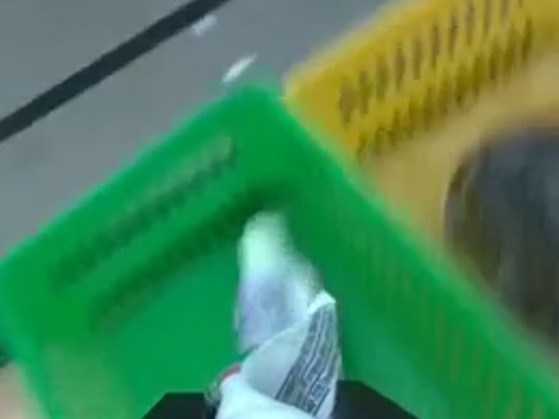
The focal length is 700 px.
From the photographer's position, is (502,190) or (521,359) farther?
(502,190)

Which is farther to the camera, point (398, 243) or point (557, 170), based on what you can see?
point (557, 170)

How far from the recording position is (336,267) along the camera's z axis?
0.789 feet

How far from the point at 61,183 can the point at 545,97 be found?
117.4 centimetres

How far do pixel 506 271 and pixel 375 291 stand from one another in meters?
0.045

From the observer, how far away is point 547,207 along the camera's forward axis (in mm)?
239

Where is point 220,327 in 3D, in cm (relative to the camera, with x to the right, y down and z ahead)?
(-2.1, 4.2, 24.4)

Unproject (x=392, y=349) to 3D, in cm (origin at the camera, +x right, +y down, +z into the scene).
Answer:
(3.5, 4.5, 22.3)

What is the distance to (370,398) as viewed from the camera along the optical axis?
0.098 m

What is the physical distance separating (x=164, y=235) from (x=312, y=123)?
6.4 centimetres

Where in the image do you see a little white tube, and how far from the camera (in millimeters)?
(284,396), 96 millimeters

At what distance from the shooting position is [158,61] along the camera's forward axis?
142.8 centimetres

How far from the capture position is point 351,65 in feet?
0.778

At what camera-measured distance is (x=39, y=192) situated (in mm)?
1322

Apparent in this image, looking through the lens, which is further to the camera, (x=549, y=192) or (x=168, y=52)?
(x=168, y=52)

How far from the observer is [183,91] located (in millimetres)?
1366

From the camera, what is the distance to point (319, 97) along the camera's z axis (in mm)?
238

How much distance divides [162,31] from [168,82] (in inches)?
5.58
